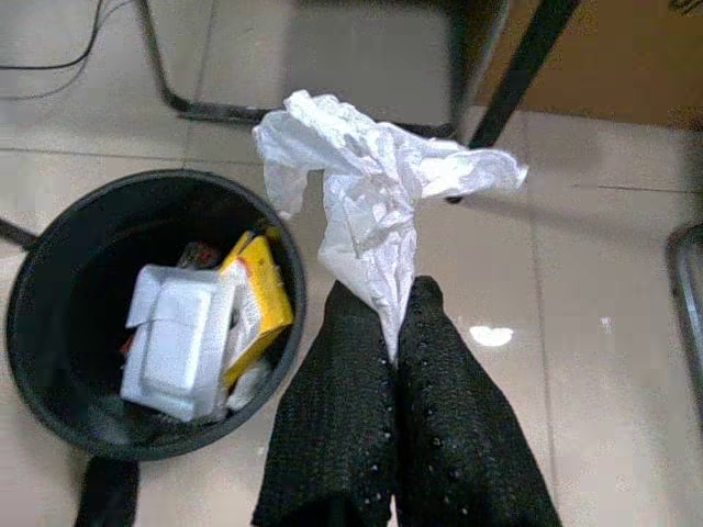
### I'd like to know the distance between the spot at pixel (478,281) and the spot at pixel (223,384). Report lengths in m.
0.398 m

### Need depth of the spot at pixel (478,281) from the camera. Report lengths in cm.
67.4 cm

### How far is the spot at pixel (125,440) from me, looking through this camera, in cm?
39.1 cm

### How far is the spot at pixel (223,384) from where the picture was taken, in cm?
47.6 cm

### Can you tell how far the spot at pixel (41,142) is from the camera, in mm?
705 mm

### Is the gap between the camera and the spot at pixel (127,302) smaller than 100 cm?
Yep

